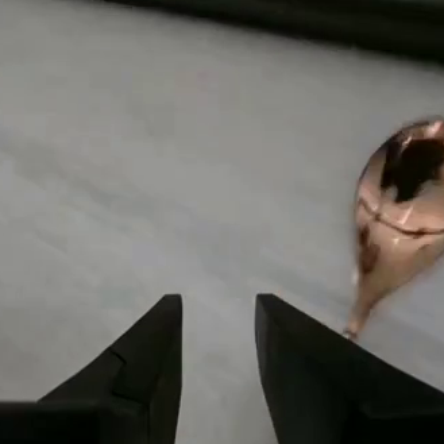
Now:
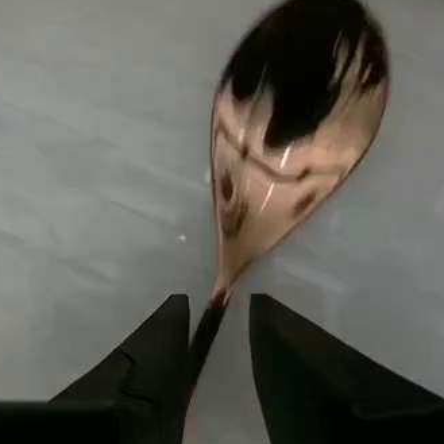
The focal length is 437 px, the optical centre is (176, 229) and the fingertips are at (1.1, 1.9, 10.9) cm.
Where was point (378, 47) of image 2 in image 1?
out of view
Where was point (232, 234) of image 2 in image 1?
[368, 270]
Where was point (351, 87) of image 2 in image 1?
out of view
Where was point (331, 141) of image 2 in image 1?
[440, 212]
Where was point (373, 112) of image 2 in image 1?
out of view
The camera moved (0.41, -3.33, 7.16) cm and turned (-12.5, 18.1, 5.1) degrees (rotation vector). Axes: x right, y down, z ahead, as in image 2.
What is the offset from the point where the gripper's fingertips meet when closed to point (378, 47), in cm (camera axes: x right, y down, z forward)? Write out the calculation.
In image 1: out of view, so can't triangulate
Estimated depth ≈ 10.4 cm
Right of the camera = (x - centre x) × depth / focal length = (378 - 176) × 10.4 / 437 = 4.8 cm
Down from the camera = (y - centre y) × depth / focal length = (47 - 229) × 10.4 / 437 = -4.3 cm
From the fingertips = (right, down, depth) - fingertips = (4.8, -4.3, 10.4) - (1.1, 1.9, 10.9) = (3.7, -6.2, -0.5) cm
Between the fingers? no
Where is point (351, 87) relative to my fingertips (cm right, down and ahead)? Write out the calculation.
In image 1: out of view, so can't triangulate
Estimated depth ≈ 10.2 cm
Right of the camera = (x - centre x) × depth / focal length = (351 - 176) × 10.2 / 437 = 4.1 cm
Down from the camera = (y - centre y) × depth / focal length = (87 - 229) × 10.2 / 437 = -3.3 cm
From the fingertips = (right, down, depth) - fingertips = (4.1, -3.3, 10.2) - (1.1, 1.9, 10.9) = (3.0, -5.2, -0.7) cm
Between the fingers? no
